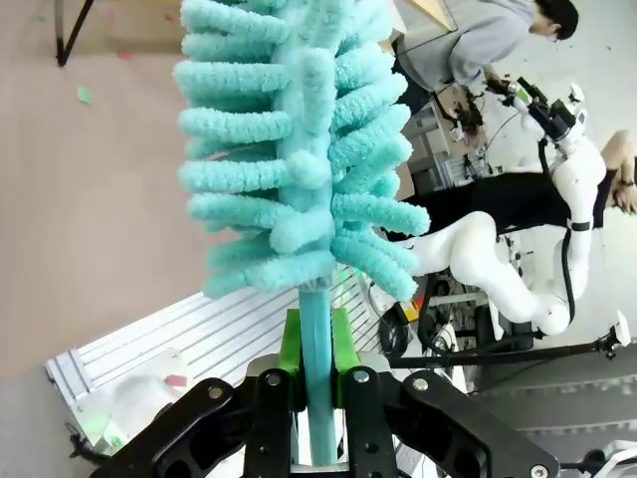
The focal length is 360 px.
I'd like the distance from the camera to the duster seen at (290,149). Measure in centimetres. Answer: 8.9 cm
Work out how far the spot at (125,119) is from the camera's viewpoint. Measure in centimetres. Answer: 47.6 cm
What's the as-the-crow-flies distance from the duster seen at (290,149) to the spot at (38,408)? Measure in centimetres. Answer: 67.5 cm
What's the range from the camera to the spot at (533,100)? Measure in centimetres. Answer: 71.5 cm
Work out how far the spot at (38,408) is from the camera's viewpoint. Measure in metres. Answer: 0.443 m
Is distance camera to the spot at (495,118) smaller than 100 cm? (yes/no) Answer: No
